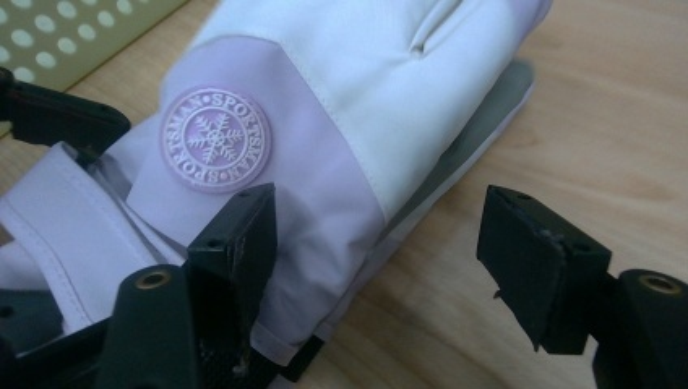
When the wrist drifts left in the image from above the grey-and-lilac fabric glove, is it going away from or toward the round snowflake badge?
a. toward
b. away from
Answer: a.
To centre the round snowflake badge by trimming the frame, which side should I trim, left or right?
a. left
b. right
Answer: b.
